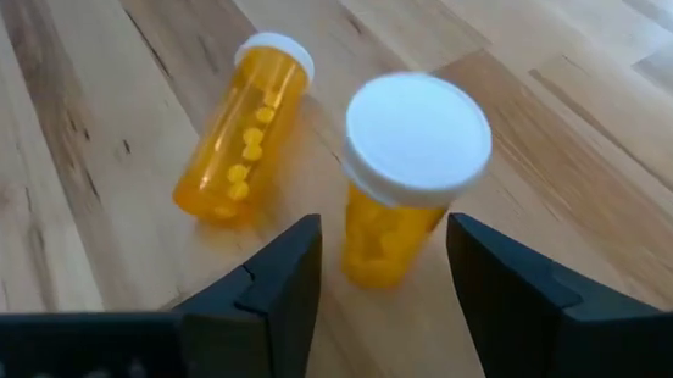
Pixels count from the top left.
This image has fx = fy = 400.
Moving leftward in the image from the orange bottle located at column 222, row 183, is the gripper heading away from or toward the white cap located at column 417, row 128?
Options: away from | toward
away from
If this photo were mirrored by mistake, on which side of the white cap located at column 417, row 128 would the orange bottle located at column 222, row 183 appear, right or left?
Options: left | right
right
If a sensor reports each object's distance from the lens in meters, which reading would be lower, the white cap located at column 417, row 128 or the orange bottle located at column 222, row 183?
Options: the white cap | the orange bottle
the white cap
